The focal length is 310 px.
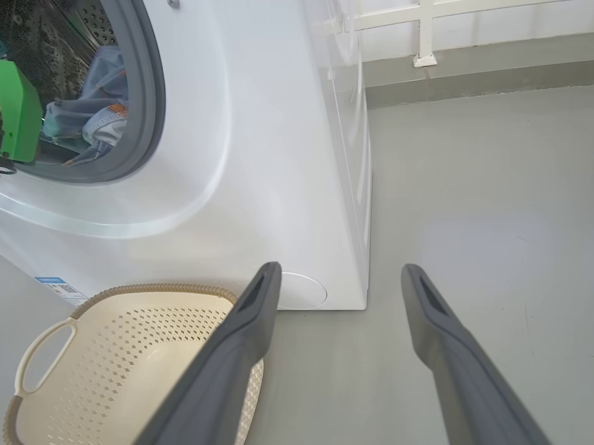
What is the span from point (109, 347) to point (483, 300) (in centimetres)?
58.0

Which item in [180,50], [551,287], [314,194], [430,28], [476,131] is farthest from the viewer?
[430,28]

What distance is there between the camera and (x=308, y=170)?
28.3cm

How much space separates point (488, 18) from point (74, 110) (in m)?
1.081

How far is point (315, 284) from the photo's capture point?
419mm

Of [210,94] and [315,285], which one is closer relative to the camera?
[210,94]

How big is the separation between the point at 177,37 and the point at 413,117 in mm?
759

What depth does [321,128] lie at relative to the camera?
24.9 centimetres

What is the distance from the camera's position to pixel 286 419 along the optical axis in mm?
403

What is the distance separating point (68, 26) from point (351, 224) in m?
0.617

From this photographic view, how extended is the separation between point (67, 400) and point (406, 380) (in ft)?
1.522

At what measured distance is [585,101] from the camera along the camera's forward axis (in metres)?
0.682

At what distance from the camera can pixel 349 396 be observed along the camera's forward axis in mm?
398

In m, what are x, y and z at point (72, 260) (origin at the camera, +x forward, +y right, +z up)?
(0.488, -0.338, -0.058)

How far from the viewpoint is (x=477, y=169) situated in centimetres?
62.1

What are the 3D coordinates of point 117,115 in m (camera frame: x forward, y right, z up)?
(0.364, -0.204, 0.122)

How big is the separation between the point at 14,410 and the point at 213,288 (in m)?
0.269

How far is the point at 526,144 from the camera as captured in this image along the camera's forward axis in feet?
2.071

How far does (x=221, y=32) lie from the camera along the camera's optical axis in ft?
0.705

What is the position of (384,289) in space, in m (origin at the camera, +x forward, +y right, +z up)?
(0.487, 0.145, -0.111)

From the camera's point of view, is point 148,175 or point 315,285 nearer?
point 148,175

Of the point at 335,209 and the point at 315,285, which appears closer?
the point at 335,209

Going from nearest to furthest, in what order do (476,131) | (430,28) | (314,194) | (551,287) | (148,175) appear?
(314,194), (148,175), (551,287), (476,131), (430,28)
